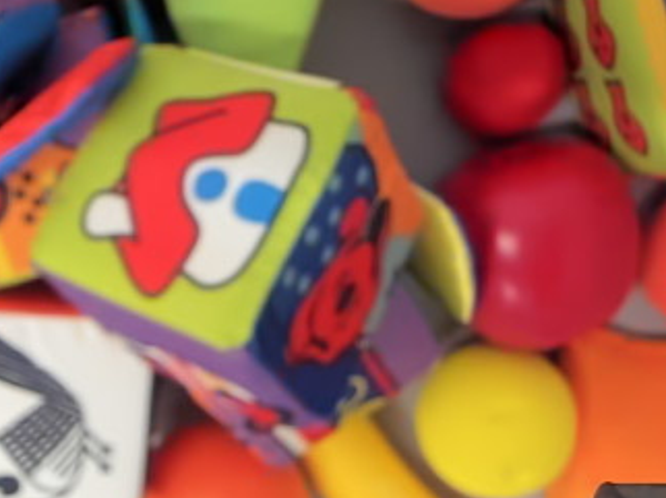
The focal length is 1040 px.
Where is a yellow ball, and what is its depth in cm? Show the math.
Position in the image: (497, 422)
Edges: (414, 422), (576, 422)
Span in the image = 576 - 414 = 162 px
Actual span: about 6.0 cm
Depth = focal length * actual span / span in the image = 1040 * 6.0 / 162 = 38.5 cm
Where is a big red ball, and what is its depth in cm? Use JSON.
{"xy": [555, 242], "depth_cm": 36.1}
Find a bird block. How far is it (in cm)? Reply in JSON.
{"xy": [38, 422], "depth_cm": 36.9}
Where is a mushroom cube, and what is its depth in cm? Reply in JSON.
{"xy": [224, 236], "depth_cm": 26.8}
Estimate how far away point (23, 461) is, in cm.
37.2
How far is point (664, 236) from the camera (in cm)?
40.2
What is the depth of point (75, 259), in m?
0.287
